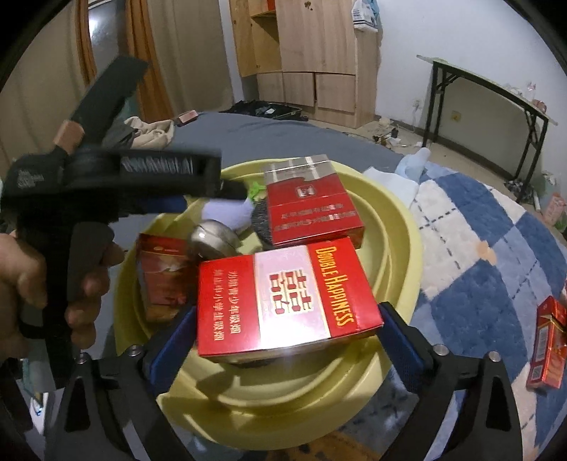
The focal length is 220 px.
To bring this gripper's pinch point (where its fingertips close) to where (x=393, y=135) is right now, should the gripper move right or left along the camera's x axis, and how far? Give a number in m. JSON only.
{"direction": "right", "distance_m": 0.843}

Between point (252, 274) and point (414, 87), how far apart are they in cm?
201.1

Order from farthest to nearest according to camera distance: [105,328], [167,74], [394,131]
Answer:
1. [394,131]
2. [167,74]
3. [105,328]

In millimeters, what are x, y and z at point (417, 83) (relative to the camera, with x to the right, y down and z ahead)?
(1075, -1258, 1201)

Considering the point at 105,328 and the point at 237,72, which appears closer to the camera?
the point at 105,328

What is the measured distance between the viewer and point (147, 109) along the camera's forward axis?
1.152 metres

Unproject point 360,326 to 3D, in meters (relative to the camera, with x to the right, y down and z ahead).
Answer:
(0.035, 0.040, 0.092)

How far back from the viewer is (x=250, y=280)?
4.40 inches

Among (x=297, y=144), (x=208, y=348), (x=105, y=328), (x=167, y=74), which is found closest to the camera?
(x=208, y=348)

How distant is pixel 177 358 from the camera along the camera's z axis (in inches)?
2.99

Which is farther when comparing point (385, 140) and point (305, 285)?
point (385, 140)

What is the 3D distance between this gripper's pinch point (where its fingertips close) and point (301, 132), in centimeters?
32.5

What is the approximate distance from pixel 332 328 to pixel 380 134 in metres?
1.782

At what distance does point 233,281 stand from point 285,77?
204.5 centimetres

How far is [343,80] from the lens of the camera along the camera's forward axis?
1304 millimetres

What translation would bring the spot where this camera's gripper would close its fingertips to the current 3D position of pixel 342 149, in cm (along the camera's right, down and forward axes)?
(8.9, -17.6, 18.4)

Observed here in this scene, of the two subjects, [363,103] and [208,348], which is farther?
[363,103]

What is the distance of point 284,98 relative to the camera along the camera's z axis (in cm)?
174.3

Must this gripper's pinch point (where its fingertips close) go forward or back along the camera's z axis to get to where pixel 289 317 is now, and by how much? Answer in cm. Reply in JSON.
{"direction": "back", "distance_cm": 3.1}

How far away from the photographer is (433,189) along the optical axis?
0.215 meters

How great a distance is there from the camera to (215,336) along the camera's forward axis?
0.306 ft

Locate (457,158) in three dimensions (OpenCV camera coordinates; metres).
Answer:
(1.406, -0.653, 1.284)

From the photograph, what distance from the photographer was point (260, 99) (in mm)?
1912

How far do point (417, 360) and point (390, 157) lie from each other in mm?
296

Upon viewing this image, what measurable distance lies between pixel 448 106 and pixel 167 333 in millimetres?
2039

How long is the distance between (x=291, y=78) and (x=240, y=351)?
2.050 meters

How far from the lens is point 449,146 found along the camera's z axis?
135.6cm
